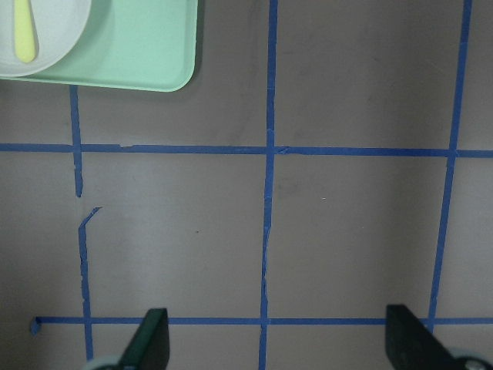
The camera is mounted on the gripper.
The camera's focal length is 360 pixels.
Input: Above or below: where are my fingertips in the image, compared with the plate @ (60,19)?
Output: Below
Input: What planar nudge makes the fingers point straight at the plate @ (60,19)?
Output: Left 23.4 centimetres / up 22.5 centimetres
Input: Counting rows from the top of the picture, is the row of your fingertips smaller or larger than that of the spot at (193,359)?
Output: Smaller
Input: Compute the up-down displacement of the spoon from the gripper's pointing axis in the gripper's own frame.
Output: Up 19.9 centimetres
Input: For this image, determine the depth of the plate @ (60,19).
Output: 41.6 centimetres
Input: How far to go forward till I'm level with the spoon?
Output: 27.6 centimetres
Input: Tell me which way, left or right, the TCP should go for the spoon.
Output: Left
